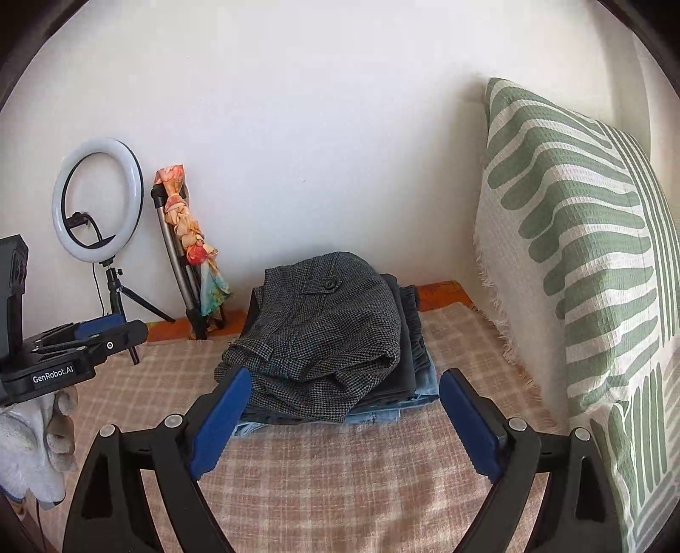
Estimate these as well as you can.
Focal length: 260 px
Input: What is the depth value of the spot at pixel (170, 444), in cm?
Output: 5.3 centimeters
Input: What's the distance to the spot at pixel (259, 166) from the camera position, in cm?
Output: 33.5 centimeters
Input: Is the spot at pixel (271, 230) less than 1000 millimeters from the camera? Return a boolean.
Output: true
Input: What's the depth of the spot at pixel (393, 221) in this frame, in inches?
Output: 15.3 inches
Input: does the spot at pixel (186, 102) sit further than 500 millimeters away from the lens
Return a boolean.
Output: false
